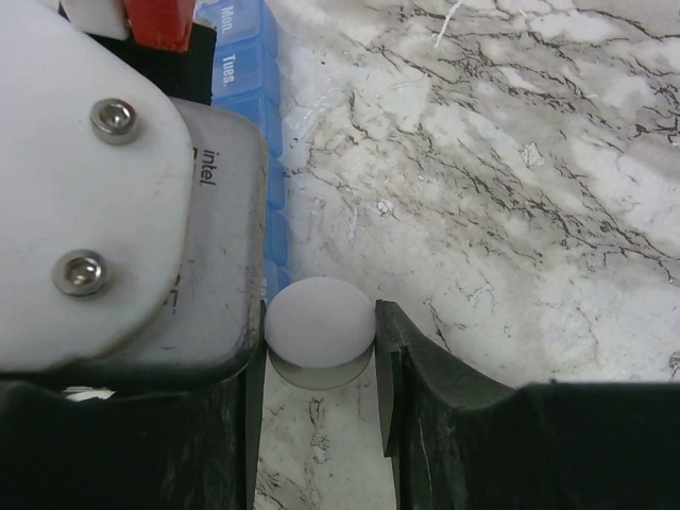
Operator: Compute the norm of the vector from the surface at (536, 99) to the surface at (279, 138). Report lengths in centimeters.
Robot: ~12.2 centimeters
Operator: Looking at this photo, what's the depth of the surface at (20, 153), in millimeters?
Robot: ~47 millimeters
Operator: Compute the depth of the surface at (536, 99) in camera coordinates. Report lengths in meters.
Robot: ~0.186 meters
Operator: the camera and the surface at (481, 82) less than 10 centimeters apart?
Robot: no
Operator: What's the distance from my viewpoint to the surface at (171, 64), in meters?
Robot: ~0.061 meters
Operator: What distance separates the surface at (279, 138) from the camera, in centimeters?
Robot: ~21.3 centimeters
